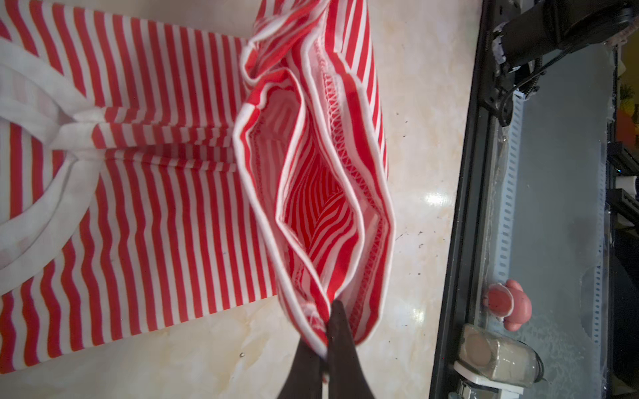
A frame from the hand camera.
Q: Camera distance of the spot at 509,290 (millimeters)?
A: about 296 mm
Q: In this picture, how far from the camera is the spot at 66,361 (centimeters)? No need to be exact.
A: about 14 cm
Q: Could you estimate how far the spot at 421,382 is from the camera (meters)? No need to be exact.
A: about 0.26 m
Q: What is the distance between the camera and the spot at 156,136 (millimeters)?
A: about 146 mm
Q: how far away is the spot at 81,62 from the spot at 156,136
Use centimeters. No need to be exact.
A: about 7 cm
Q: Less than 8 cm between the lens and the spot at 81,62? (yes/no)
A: no
